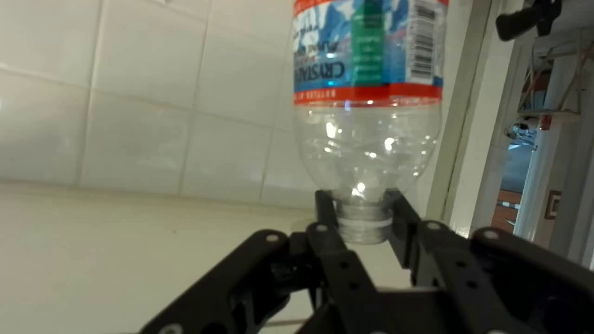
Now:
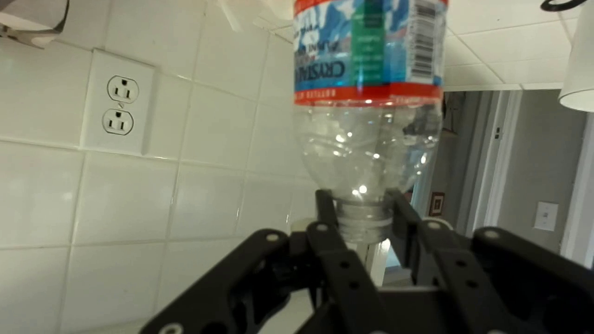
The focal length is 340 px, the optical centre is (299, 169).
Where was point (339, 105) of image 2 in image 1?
moved
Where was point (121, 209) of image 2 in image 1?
[144, 59]
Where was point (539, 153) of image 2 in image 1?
out of view
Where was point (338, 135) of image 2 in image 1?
moved
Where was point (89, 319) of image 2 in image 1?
[111, 176]
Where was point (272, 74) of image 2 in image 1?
out of view
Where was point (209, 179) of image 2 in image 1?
[244, 46]
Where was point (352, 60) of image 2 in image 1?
moved
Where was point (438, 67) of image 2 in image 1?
moved
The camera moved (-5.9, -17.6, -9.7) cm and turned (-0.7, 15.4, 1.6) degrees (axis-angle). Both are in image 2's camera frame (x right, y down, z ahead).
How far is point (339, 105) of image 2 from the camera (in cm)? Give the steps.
Match in image 1: it moved, so can't triangulate
Depth ≈ 13.6 cm
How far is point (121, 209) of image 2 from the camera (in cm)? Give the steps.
Match in image 1: (144, 59)
Lens distortion: small
Corrected for the turn = (144, 59) rotated by (0.7, -15.4, -1.6) degrees = (10, 40)
Disparity in y = 40 - 209 = -169 px
Pixels from centre = 40 - 169 = -129 px
Depth = (focal length · move down - pixels from centre · move ahead) / disparity = (340 · (-17.6) - (-129) · (-9.7)) / (-169) = (-5984 - 1251.3) / (-169) = -7235.3 / (-169) = 42.8 cm
